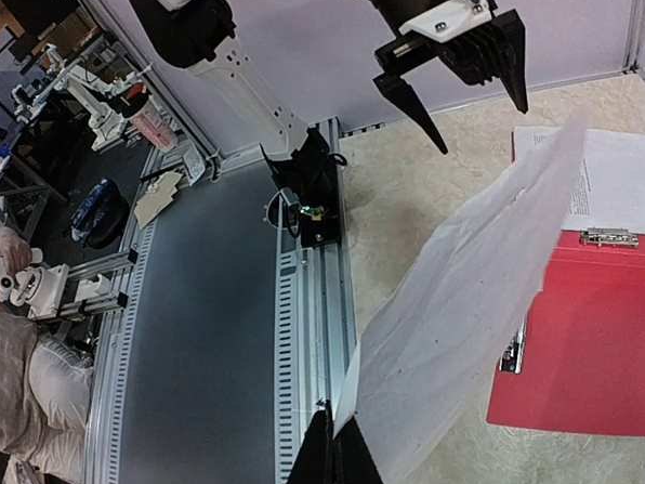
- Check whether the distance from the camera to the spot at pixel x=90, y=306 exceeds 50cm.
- yes
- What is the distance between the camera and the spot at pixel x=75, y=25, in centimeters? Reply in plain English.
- The spot at pixel x=75, y=25 is at a depth of 352.5cm.
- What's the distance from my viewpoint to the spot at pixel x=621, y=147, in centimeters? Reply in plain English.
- The spot at pixel x=621, y=147 is at a depth of 48.0cm.
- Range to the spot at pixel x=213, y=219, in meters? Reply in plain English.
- Seen from the camera, the spot at pixel x=213, y=219 lies at a depth of 0.754m.
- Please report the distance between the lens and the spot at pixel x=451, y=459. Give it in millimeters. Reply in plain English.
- The camera is separated from the spot at pixel x=451, y=459 by 381mm.
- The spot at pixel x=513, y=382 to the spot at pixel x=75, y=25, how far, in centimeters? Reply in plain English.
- The Euclidean distance from the spot at pixel x=513, y=382 to the spot at pixel x=75, y=25 measures 558.3cm.
